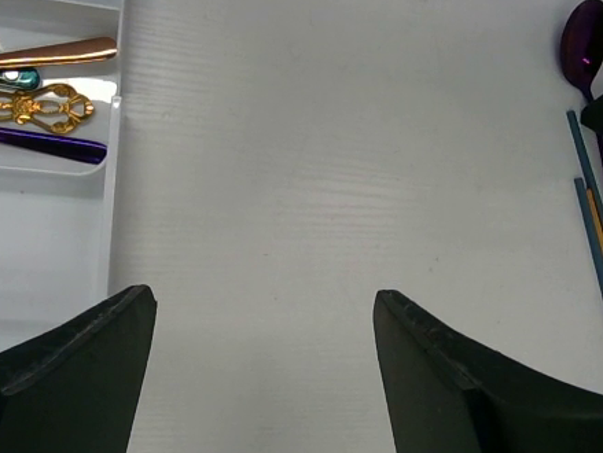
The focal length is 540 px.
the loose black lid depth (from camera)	loose black lid not found
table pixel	(331, 106)
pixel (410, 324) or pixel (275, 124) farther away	pixel (275, 124)
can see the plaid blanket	no
